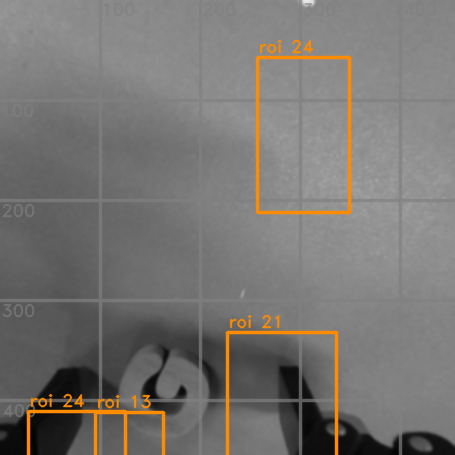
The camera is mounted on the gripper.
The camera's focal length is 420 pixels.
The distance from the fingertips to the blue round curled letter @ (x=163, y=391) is 2 cm.
